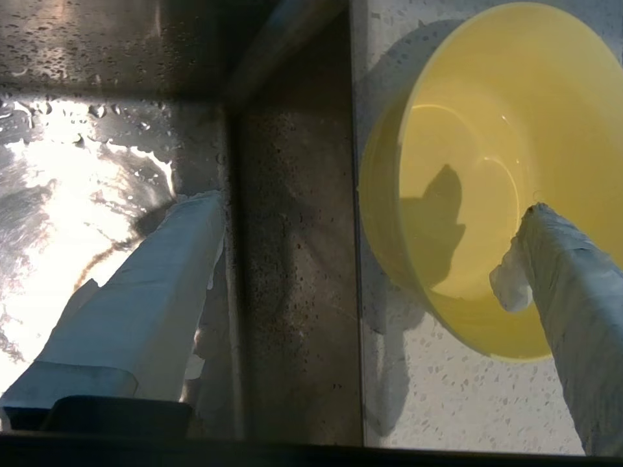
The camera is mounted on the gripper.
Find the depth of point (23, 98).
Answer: Depth: 32.0 cm.
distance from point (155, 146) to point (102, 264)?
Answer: It's about 10.5 cm.
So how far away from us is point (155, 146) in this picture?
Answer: About 35.2 cm from the camera.
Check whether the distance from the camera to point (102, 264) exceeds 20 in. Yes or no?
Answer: no
